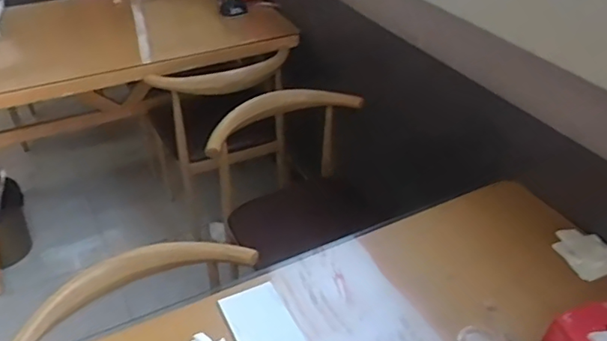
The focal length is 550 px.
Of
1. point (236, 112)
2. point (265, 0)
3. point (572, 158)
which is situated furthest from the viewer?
point (265, 0)

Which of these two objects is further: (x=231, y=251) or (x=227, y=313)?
(x=231, y=251)

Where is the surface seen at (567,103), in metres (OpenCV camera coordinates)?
(0.495, -0.125, 1.021)

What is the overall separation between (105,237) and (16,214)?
307 mm

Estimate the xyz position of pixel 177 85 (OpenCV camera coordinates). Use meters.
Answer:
(-0.355, -0.238, 1.541)

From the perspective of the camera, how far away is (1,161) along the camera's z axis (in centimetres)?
228.2

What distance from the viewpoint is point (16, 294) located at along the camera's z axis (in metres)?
1.915

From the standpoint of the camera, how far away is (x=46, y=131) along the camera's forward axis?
193.1 cm

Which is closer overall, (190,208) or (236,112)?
(236,112)

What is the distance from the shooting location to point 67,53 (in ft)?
8.509

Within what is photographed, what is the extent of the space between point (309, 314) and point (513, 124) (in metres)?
1.347

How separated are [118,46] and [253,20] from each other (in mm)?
1092

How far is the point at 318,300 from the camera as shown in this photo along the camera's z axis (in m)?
2.149

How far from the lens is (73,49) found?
2.586 m

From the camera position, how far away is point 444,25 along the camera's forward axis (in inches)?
47.00

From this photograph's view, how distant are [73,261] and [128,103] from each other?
23.95 inches

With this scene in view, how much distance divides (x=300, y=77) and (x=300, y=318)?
0.999 meters

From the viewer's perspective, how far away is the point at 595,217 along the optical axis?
39.97 inches

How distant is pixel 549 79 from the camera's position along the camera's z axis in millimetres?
993

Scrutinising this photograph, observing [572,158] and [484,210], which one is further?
[484,210]

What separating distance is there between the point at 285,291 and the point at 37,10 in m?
1.636

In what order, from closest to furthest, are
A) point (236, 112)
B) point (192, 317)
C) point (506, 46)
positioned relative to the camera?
1. point (192, 317)
2. point (506, 46)
3. point (236, 112)

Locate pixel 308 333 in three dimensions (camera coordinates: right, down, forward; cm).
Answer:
(2.0, 65.9, 222.3)
